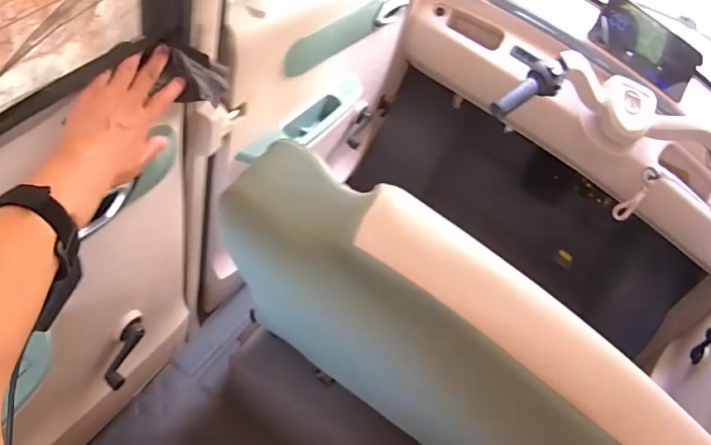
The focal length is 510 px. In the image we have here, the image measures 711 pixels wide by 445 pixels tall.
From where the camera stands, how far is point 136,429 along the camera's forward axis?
882mm

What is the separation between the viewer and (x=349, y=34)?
2.695 feet

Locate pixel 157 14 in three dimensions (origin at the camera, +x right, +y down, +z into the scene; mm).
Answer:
(-182, -208, 442)

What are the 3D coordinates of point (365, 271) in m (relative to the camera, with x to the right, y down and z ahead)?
(0.007, 0.035, 0.366)

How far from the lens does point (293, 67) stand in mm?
719

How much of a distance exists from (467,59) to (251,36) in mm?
651

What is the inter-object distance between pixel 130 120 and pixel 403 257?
0.259 metres

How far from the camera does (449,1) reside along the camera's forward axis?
1057 mm

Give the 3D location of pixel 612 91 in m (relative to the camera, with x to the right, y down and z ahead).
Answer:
(0.531, -0.270, 0.923)

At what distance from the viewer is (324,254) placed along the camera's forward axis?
386 mm

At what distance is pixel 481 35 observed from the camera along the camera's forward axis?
1.054m

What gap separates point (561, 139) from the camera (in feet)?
3.532

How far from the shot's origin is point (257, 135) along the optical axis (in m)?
0.731

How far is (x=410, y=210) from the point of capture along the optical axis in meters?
0.366
